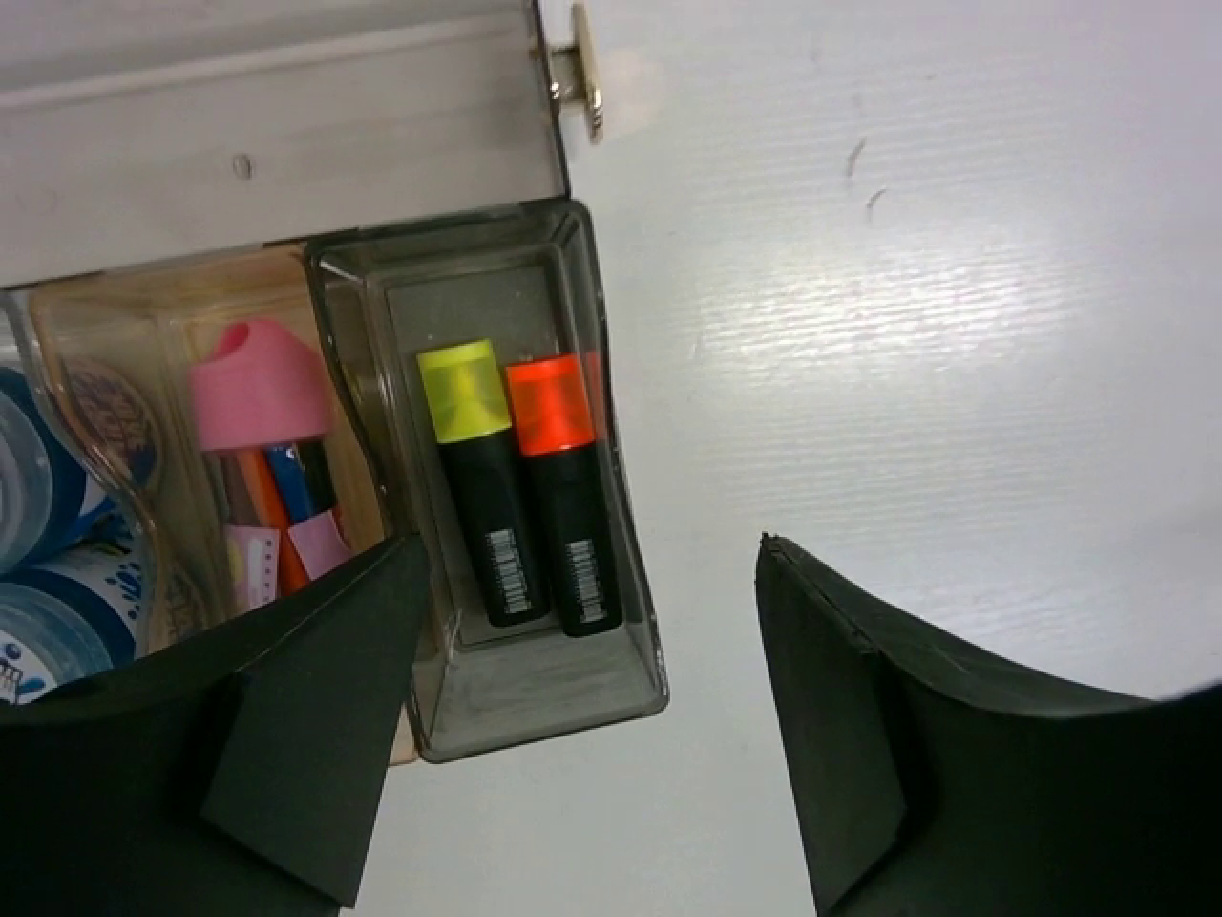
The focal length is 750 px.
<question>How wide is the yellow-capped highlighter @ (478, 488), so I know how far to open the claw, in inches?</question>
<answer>0.9 inches</answer>
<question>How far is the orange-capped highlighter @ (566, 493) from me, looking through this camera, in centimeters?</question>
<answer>26.9 centimeters</answer>
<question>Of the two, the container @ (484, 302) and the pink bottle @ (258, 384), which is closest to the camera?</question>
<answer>the pink bottle</answer>
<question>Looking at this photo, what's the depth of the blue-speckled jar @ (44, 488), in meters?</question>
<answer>0.216 meters</answer>
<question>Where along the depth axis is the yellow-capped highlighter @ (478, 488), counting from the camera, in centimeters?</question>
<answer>26.4 centimeters</answer>
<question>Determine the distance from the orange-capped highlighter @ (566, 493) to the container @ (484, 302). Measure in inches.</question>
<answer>3.0 inches</answer>
